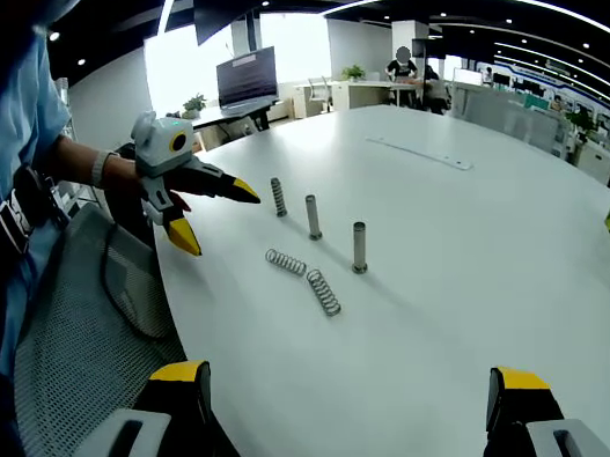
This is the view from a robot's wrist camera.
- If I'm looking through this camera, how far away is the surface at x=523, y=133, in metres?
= 0.661
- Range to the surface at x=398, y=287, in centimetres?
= 23.0
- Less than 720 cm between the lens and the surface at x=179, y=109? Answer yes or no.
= yes
